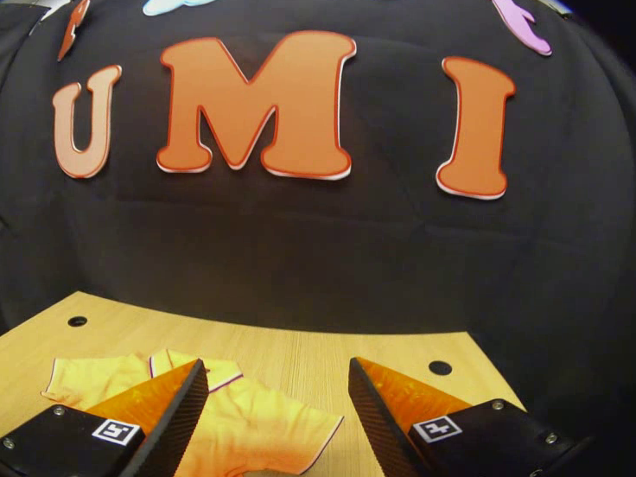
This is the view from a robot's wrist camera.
Q: Give me the range from the camera to the worktop at column 314, row 357. (Unit: millimetres)
A: 468 millimeters
Q: Give me the range from the camera to the yellow polo shirt at column 228, row 442. (Unit: millimetres)
A: 241 millimeters
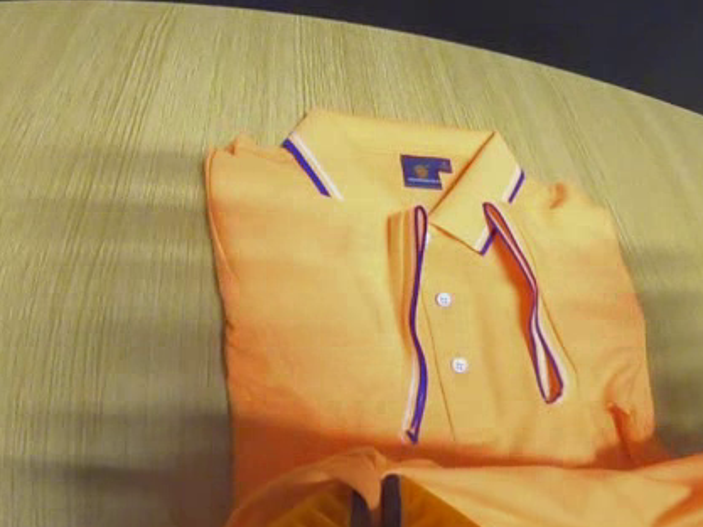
Q: Give me the range from the camera to the surface at column 405, row 455. (Unit: millimetres)
A: 261 millimeters
Q: Give me the range from the camera to the surface at column 112, row 490. (Unit: millimetres)
A: 219 millimeters
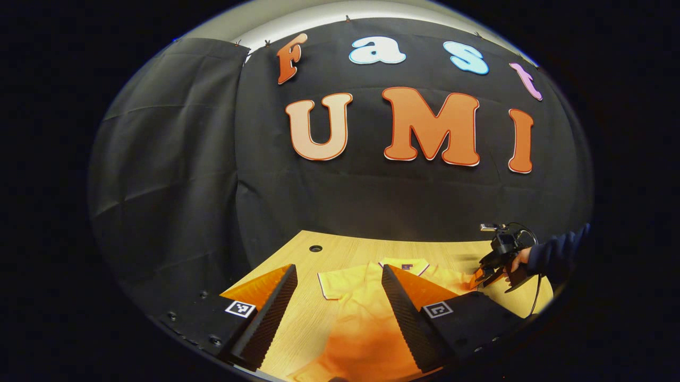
Q: Give me the range from the camera to the shirt at column 366, row 318. (Unit: millimetres)
A: 312 millimeters
Q: Give me the range from the camera to the collar at column 405, row 263. (Unit: millimetres)
A: 539 millimeters
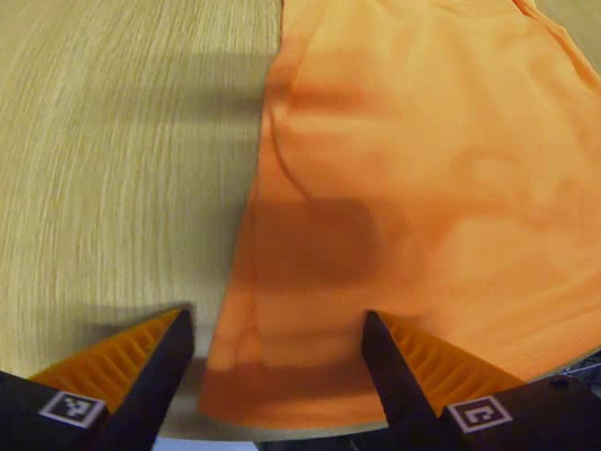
Q: Give me the range from the camera to the surface at column 171, row 417. (Unit: millimetres)
A: 144 millimeters
Q: Give me the range from the camera to the surface at column 403, row 27. (Unit: millimetres)
A: 208 millimeters
